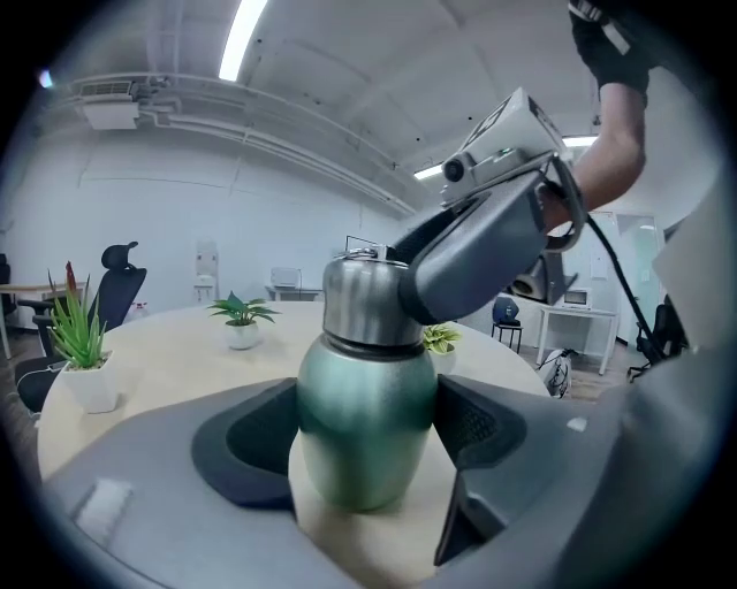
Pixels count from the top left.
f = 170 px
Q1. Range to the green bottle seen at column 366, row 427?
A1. Roughly 3.2in from the viewpoint.

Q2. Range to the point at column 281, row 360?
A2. Roughly 9.4in from the viewpoint.

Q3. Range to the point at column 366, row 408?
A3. Roughly 3.2in from the viewpoint.

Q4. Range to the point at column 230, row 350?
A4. Roughly 9.5in from the viewpoint.

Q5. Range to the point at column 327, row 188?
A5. Roughly 114.4in from the viewpoint.

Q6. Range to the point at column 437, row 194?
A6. Roughly 141.6in from the viewpoint.

